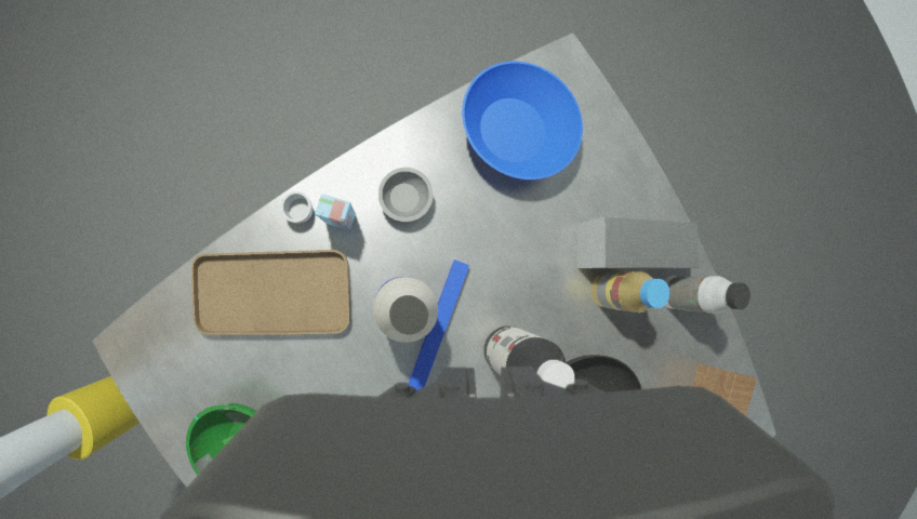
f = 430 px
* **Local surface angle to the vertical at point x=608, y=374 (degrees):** 55
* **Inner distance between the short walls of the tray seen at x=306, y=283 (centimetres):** 17.9
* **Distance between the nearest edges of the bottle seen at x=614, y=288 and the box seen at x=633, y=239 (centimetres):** 0.5
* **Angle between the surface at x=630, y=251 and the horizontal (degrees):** 0
